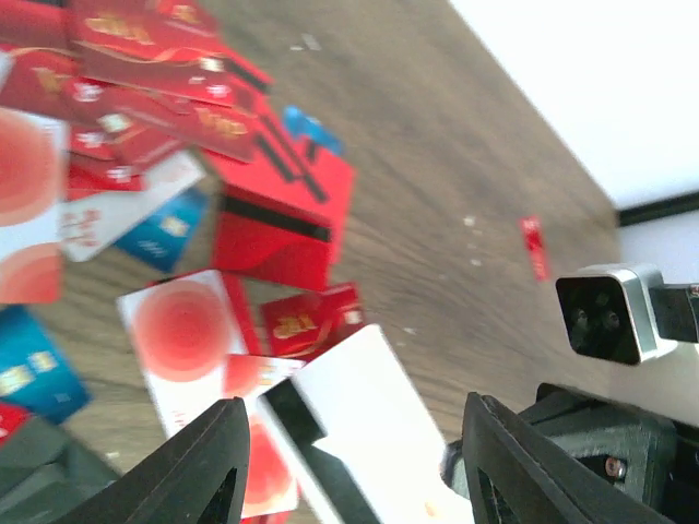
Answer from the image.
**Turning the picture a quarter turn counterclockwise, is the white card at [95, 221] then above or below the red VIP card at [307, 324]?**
Below

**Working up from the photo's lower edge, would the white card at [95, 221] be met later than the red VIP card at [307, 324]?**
Yes

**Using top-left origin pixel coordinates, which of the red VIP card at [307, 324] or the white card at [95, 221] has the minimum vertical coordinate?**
The white card

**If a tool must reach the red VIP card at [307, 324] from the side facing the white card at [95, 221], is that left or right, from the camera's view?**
Left

